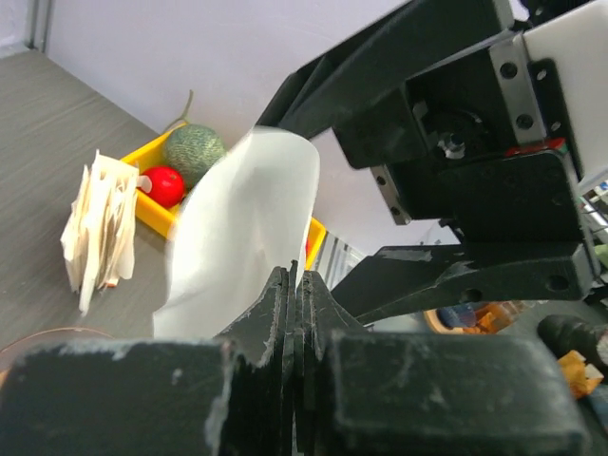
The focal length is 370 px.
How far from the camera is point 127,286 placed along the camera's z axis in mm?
554

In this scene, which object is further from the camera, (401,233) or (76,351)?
(401,233)

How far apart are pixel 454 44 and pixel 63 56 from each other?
90.9 cm

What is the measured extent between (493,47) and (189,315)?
17.0 cm

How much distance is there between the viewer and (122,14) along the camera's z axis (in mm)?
697

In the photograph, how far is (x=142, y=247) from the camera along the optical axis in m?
0.608

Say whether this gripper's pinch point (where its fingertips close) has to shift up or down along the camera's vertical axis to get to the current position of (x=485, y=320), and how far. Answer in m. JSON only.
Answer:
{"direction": "down", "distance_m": 0.217}

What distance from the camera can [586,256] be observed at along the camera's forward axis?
14.4cm

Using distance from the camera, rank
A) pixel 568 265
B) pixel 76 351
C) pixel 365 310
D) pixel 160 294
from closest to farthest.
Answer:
pixel 76 351
pixel 568 265
pixel 365 310
pixel 160 294

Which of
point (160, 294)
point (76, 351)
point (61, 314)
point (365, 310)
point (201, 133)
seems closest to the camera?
point (76, 351)

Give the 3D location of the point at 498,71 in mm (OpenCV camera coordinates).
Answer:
(72, -59, 137)

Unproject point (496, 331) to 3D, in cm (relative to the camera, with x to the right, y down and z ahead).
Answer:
(49.2, 26.0, 95.0)

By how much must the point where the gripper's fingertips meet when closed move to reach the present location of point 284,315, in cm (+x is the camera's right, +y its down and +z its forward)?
(-0.2, 0.3, -5.5)

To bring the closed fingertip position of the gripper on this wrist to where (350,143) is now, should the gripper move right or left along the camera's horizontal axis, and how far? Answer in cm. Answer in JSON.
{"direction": "right", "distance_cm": 2.7}

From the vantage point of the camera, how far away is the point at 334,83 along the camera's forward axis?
0.444ft

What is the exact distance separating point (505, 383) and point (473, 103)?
0.483 feet

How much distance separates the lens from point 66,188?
59.4cm

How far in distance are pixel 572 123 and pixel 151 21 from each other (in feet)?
2.509

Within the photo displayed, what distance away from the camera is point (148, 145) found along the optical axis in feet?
2.181

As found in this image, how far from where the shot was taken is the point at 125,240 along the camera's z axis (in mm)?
490

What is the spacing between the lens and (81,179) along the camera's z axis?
0.618m

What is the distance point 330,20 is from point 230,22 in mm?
181

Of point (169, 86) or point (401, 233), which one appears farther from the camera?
point (401, 233)

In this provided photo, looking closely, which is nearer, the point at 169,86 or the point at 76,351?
the point at 76,351

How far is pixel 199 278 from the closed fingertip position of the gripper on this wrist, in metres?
0.054

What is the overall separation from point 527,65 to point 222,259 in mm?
145

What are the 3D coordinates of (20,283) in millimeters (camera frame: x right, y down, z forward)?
(-367, 69, 475)
